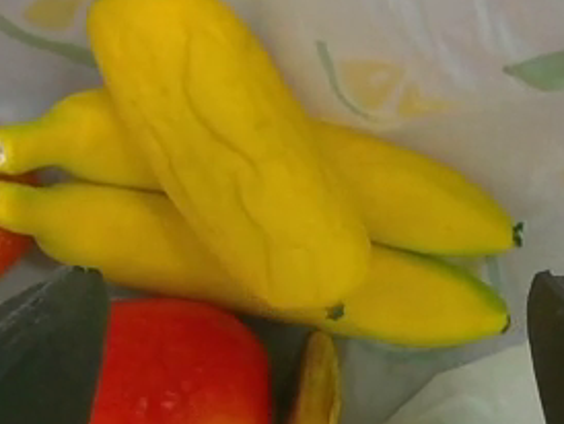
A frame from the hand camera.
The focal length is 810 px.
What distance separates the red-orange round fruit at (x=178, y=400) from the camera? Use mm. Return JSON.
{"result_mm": 241}
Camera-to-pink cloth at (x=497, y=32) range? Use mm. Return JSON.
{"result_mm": null}
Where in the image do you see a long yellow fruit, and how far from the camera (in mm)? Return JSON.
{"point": [221, 132], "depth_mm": 212}
